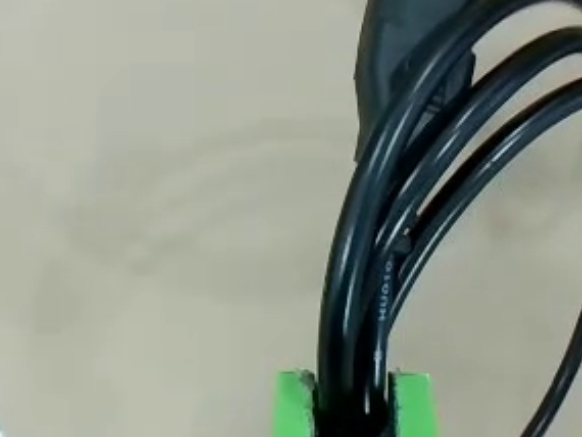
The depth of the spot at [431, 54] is 13.7 cm.
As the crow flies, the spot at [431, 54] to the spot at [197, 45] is 14.8 cm.
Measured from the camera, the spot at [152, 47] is 26.7 cm away.
